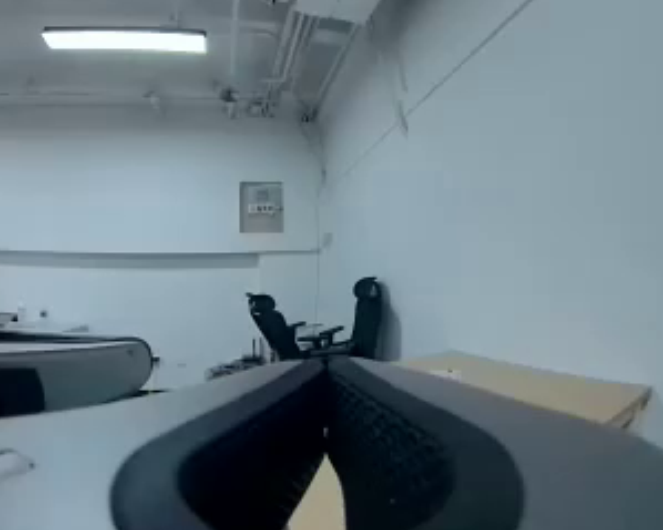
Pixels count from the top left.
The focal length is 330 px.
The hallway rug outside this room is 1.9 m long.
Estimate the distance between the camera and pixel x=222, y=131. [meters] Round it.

3.6

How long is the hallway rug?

The hallway rug is 1.9 m long.

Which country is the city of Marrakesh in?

Marrakesh is in Morocco.

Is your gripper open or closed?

Closed, with the fingertips together.

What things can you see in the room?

Black office chairs, a tan tabletop, a ceiling light, a wall panel, pipes and white walls.

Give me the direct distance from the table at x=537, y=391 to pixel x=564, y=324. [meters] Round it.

0.3

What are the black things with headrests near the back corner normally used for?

They are chairs, normally used for sitting on.

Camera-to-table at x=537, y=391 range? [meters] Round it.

1.0

